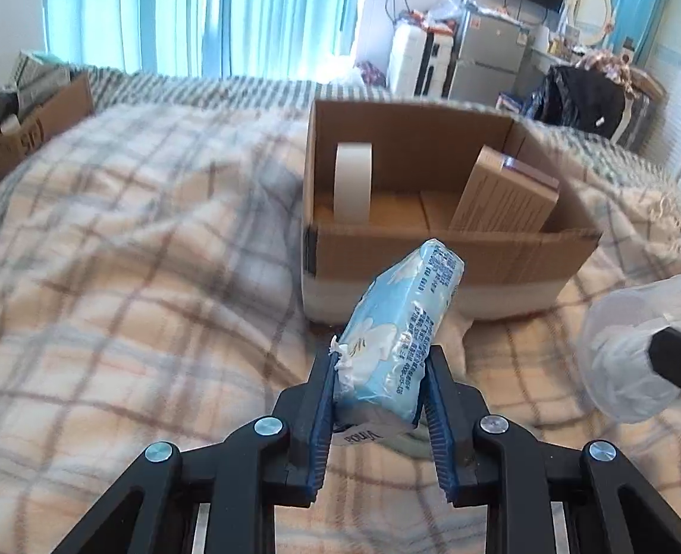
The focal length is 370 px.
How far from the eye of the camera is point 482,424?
7.7cm

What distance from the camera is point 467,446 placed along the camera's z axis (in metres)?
0.072

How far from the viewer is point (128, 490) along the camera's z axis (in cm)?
5.7

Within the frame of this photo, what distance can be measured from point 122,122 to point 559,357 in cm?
58.0

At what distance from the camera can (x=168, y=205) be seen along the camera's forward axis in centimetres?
30.3

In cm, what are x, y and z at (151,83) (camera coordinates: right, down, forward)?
(-36.4, -35.3, 54.8)

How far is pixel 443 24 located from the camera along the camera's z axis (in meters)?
1.610

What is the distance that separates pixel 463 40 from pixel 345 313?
1974 mm

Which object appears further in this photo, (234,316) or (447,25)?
(447,25)

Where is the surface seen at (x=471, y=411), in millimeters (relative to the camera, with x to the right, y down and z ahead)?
(33, 35, 86)

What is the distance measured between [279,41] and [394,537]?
2.501m

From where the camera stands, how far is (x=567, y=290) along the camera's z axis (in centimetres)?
31.0

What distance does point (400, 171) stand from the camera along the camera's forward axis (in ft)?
1.245

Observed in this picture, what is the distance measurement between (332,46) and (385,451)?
95.84 inches

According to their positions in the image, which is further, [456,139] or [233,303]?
[456,139]

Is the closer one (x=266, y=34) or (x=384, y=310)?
(x=384, y=310)

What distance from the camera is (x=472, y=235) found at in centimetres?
20.9

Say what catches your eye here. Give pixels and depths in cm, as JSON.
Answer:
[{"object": "bed", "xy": [124, 273], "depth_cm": 22.8}, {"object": "small carton", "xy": [504, 196], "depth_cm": 26.7}, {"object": "blue tissue pack", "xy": [400, 332], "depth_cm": 10.7}, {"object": "cardboard box", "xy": [516, 261], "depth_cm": 22.4}]
